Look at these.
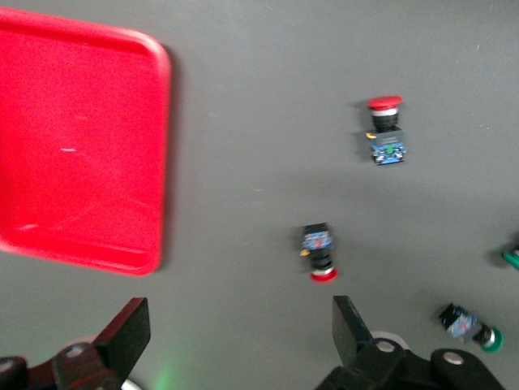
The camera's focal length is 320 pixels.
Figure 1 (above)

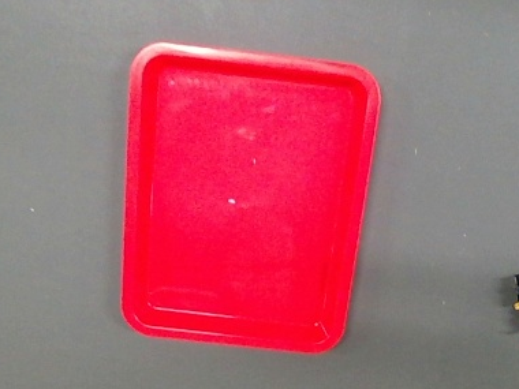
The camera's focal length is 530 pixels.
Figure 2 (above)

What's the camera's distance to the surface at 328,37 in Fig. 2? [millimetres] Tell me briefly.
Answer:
Maybe 579 millimeters.
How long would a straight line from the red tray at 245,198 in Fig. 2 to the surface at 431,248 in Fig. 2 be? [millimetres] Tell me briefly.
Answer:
226 millimeters or so.
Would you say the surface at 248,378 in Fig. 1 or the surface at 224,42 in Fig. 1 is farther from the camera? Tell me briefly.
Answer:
the surface at 248,378 in Fig. 1
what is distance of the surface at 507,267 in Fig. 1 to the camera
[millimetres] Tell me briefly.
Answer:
It's 440 millimeters away.
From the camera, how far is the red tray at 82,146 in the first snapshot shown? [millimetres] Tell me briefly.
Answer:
Around 440 millimeters.
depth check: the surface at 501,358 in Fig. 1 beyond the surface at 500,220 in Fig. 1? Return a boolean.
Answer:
true
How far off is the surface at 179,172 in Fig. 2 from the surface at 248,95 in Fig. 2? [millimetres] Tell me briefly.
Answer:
That's roughly 116 millimeters.
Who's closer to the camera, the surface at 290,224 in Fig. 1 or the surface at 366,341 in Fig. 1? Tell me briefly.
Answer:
the surface at 366,341 in Fig. 1
